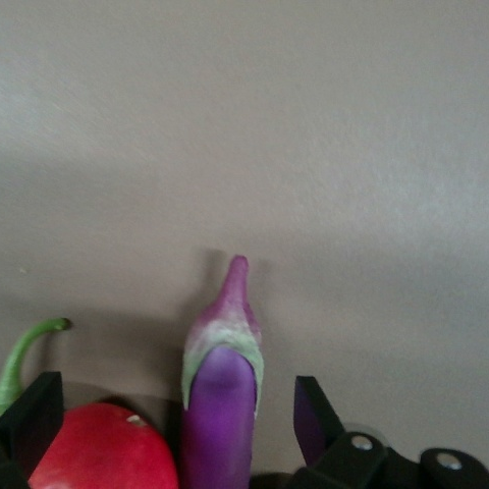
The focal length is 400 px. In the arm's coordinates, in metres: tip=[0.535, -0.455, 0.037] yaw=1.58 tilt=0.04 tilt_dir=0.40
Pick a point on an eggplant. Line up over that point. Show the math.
Eggplant: at (220, 427)
Going straight down, the gripper lands at: (180, 387)
Error right in the image ≈ 0.017 m
Error up in the image ≈ -0.014 m
Image right, in the arm's axes = (cos(yaw), sin(yaw)) = (cos(1.58), sin(1.58)) = (-0.009, 1.000)
Image up, in the arm's axes = (-sin(yaw), cos(yaw)) = (-1.000, -0.009)
Move = error right * image right + error up * image up = 0.017 * (-0.009, 1.000) + (-0.014) * (-1.000, -0.009) = (0.014, 0.017) m
Goal = tip + move = (0.535, -0.455) + (0.014, 0.017) = (0.549, -0.438) m
Distance to move = sqrt(0.014^2 + 0.017^2) = 0.022 m
Lined up to begin with (within 0.02 m)? 0.022 >= 0.02, so no
